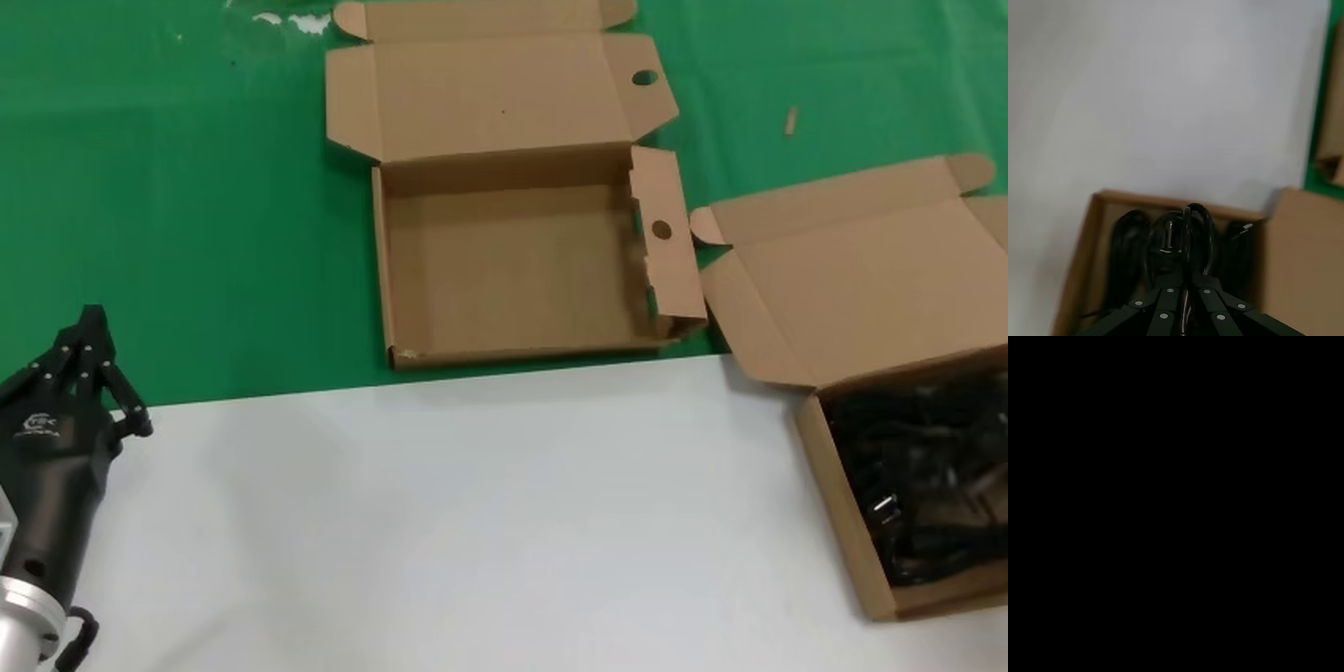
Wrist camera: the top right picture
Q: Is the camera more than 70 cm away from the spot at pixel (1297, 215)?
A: no
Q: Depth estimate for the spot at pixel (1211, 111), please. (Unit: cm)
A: 36.7 cm
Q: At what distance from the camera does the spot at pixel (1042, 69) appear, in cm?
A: 34.3 cm
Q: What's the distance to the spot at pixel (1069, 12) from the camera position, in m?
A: 0.365 m
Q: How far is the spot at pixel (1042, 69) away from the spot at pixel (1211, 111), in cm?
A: 22.3 cm
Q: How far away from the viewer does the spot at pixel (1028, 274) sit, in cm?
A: 29.0 cm
